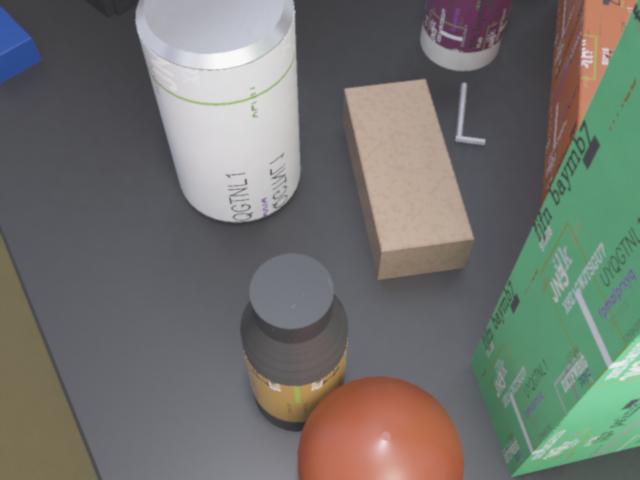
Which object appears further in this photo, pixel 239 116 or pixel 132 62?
pixel 132 62

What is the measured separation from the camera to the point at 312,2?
48.7cm

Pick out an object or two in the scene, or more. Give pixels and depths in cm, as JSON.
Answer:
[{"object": "bottle", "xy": [293, 339], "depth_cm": 26.8}, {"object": "box", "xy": [405, 180], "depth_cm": 37.8}]

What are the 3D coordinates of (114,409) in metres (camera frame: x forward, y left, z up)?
(0.348, 0.095, -0.078)

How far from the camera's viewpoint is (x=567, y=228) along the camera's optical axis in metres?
0.228

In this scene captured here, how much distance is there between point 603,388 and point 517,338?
54 mm

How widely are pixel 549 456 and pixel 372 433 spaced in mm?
86

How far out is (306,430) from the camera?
0.971 feet

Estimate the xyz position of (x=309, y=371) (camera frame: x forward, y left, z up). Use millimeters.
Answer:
(283, 4, -49)

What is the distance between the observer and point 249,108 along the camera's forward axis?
32.3 cm

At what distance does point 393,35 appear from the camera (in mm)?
471

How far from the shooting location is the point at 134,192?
1.347 feet

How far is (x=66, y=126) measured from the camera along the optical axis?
43.4cm

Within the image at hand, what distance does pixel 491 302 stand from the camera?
0.376 m

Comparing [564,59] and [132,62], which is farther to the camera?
[132,62]

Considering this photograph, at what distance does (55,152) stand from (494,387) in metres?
0.270

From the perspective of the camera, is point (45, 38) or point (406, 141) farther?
point (45, 38)
